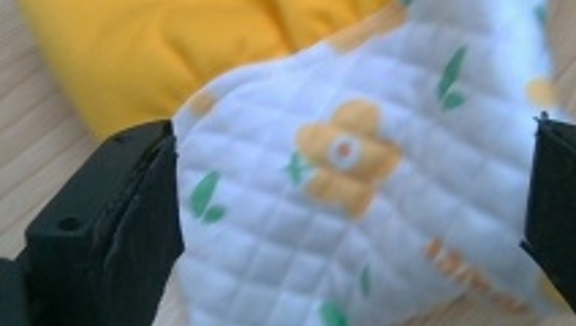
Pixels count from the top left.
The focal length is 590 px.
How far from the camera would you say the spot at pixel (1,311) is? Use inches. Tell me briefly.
Looking through the camera, the spot at pixel (1,311) is about 2.5 inches away.
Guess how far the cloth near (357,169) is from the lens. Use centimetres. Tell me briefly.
In camera coordinates, the cloth near (357,169) has a depth of 15.3 centimetres.
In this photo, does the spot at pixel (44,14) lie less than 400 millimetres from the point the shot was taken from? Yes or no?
yes
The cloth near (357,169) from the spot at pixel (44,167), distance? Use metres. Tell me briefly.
The 3D distance between the cloth near (357,169) and the spot at pixel (44,167) comes to 0.101 metres.
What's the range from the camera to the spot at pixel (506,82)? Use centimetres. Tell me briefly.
The spot at pixel (506,82) lies at roughly 12.6 centimetres from the camera.
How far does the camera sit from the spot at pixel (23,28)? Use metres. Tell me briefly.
From where the picture was taken, the spot at pixel (23,28) is about 0.208 metres away.
